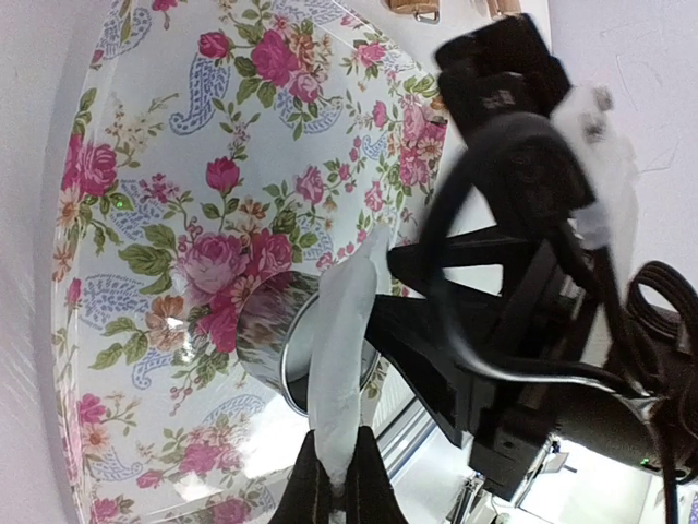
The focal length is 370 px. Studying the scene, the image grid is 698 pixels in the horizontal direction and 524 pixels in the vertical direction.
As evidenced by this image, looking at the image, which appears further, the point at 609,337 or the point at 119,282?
the point at 119,282

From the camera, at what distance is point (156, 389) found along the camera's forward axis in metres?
0.144

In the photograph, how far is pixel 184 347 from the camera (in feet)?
0.495

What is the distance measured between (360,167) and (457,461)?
1.825ft

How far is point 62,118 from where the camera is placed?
9.6cm

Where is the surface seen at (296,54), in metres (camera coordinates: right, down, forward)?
(-0.020, -0.094, 0.155)

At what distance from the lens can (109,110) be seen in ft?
0.348

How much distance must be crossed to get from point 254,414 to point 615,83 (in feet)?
2.168

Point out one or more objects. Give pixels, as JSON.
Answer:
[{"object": "metal ring", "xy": [272, 333]}]

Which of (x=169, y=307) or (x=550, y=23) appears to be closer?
(x=169, y=307)

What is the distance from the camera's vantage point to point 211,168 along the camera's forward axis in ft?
0.463

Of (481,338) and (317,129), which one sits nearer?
(481,338)

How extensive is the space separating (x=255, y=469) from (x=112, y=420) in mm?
107

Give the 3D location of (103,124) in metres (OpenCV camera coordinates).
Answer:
(-0.083, -0.046, 0.106)

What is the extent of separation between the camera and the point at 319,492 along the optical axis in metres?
0.064

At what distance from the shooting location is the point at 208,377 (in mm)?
164

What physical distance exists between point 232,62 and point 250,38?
14mm

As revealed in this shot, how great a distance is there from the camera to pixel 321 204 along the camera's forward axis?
19.1 centimetres
